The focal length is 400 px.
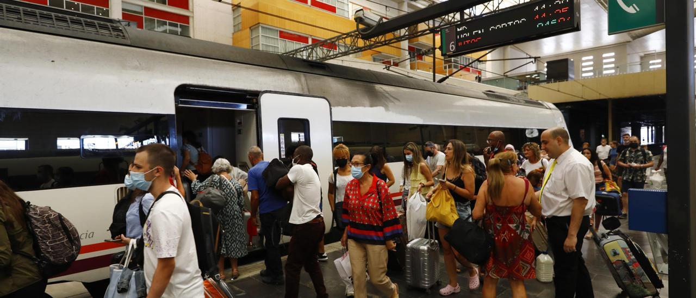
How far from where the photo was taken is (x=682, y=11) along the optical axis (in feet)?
9.66

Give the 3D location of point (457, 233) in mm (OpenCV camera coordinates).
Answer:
(992, 765, 3633)

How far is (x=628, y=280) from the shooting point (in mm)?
4039

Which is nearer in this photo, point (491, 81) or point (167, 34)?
point (167, 34)

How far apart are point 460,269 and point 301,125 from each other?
9.71 ft

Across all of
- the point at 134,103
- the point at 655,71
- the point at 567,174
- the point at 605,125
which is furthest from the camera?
the point at 605,125

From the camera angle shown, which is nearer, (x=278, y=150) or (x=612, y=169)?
(x=278, y=150)

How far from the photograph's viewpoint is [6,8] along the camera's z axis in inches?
158

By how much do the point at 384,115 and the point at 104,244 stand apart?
15.8ft

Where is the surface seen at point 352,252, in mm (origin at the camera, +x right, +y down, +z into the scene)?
(38, 956, 3725)

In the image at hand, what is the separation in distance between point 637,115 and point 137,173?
1512 inches

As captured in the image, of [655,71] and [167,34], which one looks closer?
[167,34]

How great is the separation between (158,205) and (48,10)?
362 cm

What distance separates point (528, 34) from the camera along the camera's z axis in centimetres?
619

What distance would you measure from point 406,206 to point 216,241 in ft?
8.78

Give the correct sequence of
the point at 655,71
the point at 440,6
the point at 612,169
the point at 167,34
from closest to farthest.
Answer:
the point at 167,34 < the point at 440,6 < the point at 612,169 < the point at 655,71

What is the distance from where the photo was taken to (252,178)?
4.80 m

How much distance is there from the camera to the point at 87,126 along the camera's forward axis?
3.98 metres

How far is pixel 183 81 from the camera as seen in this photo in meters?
4.80

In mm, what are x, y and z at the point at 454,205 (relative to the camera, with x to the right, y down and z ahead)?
(1125, 601, 4246)

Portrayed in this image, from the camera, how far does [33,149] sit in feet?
12.0

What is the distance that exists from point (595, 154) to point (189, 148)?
6.35 m

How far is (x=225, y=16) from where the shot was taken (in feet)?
60.2
